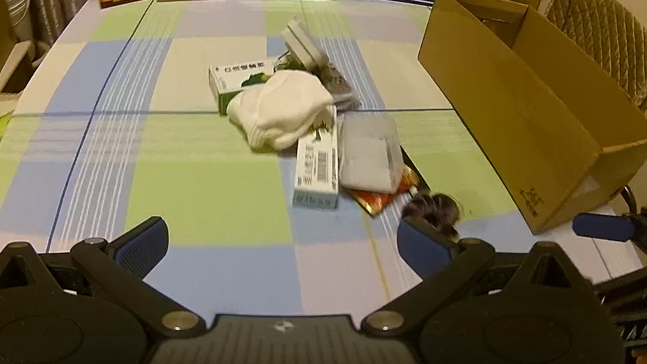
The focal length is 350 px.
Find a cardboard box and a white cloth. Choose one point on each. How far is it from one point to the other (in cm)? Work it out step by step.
Cardboard box: at (562, 135), depth ≈ 25.6 cm
White cloth: at (278, 111), depth ≈ 34.5 cm
Gap in the image plane ≈ 27.2 cm
Depth gap = 34.5 - 25.6 = 8.9 cm
Total distance = √(gap in the image plane² + depth gap²) = √(27.2² + 8.9²) = 28.6 cm
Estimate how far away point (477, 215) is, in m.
0.32
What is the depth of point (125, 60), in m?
0.46
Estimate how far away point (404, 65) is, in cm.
50.6
